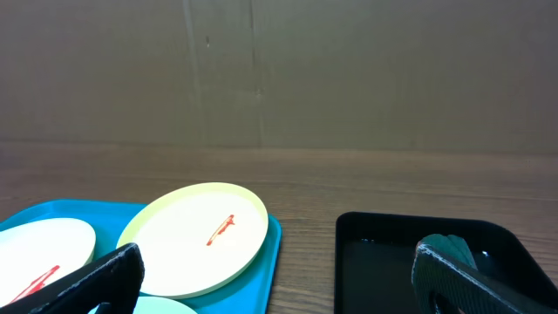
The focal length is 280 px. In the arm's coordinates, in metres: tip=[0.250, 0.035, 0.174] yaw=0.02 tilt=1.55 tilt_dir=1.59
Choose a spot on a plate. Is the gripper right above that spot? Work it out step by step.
Plate: at (198, 230)
Where the gripper would land: below the image
Error right in the image ≈ -0.115 m
Error up in the image ≈ 0.226 m
Image right, in the arm's axes = (cos(yaw), sin(yaw)) = (cos(0.02), sin(0.02)) = (1.000, 0.020)
Image up, in the arm's axes = (-sin(yaw), cos(yaw)) = (-0.020, 1.000)
Move = error right × image right + error up × image up = -0.115 × (1.000, 0.020) + 0.226 × (-0.020, 1.000) = (-0.120, 0.224) m
New position = tip + move = (0.250, 0.035) + (-0.120, 0.224) = (0.130, 0.259) m
Length of the move = √((-0.120)² + 0.224²) = 0.254 m
Lined up (within 0.02 m)? 0.254 ≥ 0.02, so no
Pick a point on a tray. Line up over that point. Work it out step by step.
Tray: at (242, 296)
Where the gripper would land: below the image
Error right in the image ≈ -0.045 m
Error up in the image ≈ 0.129 m
Image right, in the arm's axes = (cos(yaw), sin(yaw)) = (cos(0.02), sin(0.02)) = (1.000, 0.020)
Image up, in the arm's axes = (-sin(yaw), cos(yaw)) = (-0.020, 1.000)
Move = error right × image right + error up × image up = -0.045 × (1.000, 0.020) + 0.129 × (-0.020, 1.000) = (-0.048, 0.128) m
New position = tip + move = (0.250, 0.035) + (-0.048, 0.128) = (0.202, 0.163) m
Length of the move = √((-0.048)² + 0.128²) = 0.137 m
Already lined up (within 0.02 m)? 0.137 ≥ 0.02, so no
